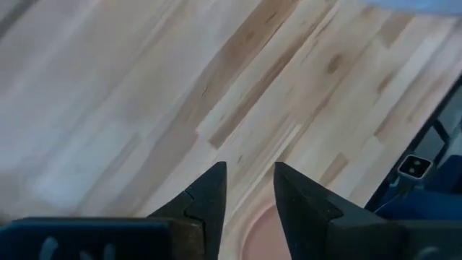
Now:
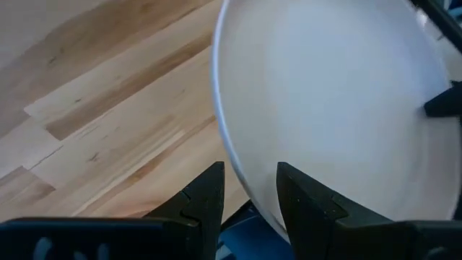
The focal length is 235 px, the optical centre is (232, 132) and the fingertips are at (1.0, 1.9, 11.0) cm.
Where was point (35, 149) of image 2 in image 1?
[204, 159]
